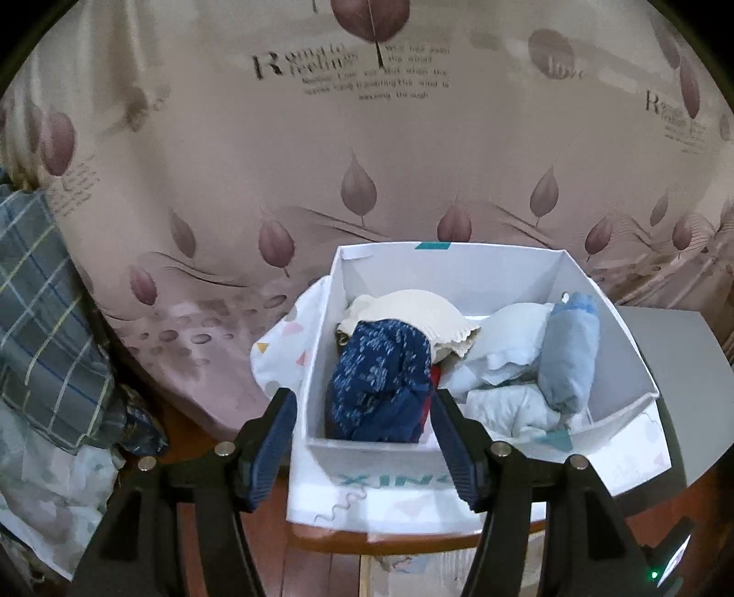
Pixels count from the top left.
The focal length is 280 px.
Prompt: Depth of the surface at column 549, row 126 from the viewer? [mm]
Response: 260

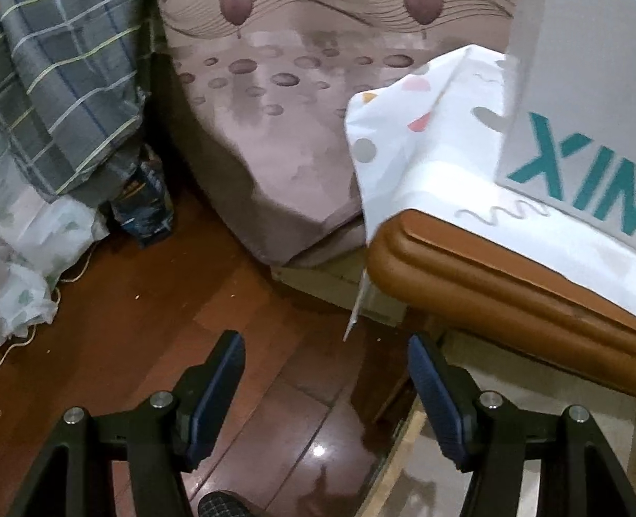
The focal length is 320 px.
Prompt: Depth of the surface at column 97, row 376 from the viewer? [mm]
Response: 554

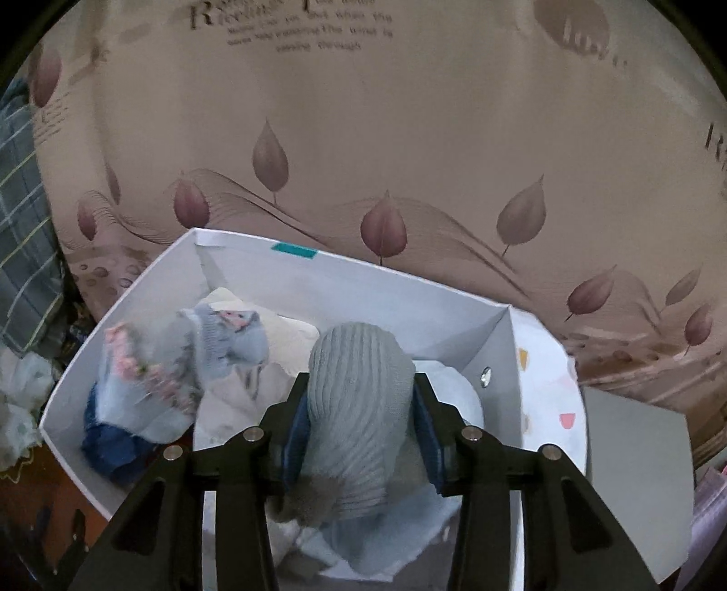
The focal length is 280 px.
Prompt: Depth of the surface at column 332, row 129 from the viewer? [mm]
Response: 241

